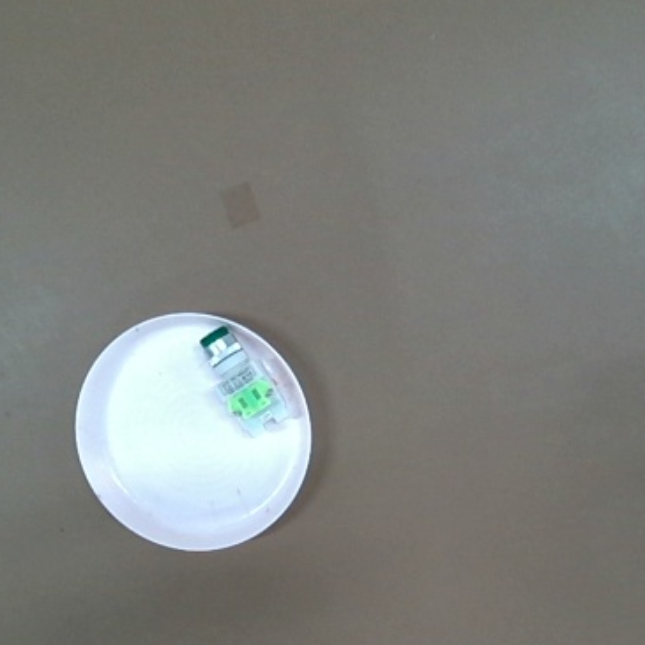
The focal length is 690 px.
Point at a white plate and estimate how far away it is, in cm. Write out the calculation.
Position in the image: (172, 467)
Endpoints: (193, 313), (193, 550)
Size in the image = 550 - 313 = 237 px
True size ≈ 18.6 cm
Depth = focal length * true size / size in the image = 690 * 18.6 / 237 = 54.2 cm
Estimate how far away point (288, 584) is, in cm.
55.4
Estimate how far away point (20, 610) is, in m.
0.58
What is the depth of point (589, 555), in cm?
52.8
